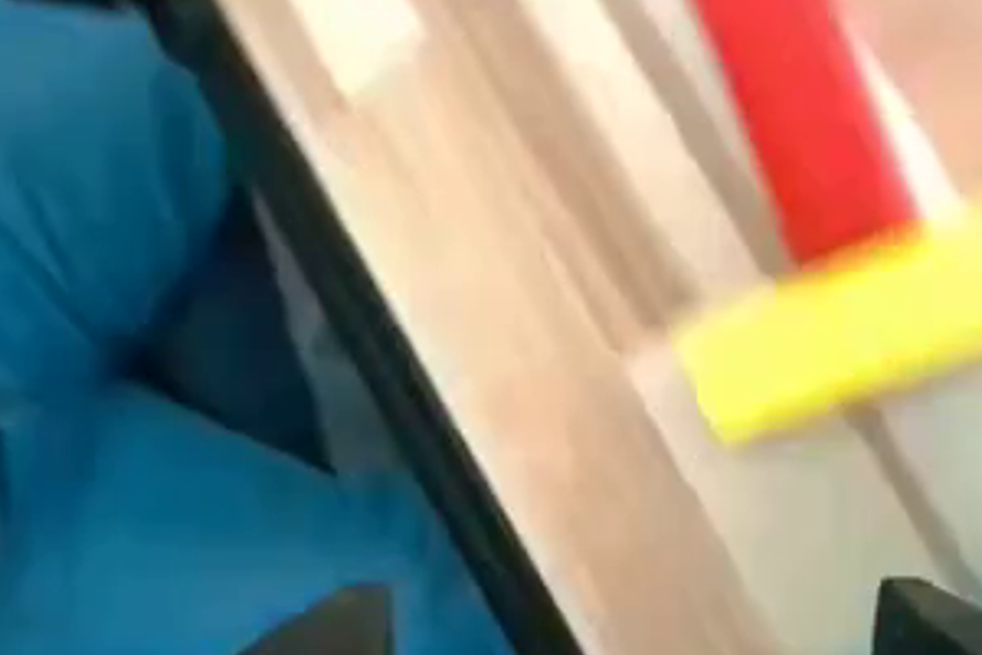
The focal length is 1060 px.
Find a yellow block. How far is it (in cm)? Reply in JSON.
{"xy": [918, 306], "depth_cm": 20.9}
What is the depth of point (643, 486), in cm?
26.9
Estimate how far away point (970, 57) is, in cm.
20.7
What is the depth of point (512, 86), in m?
0.26
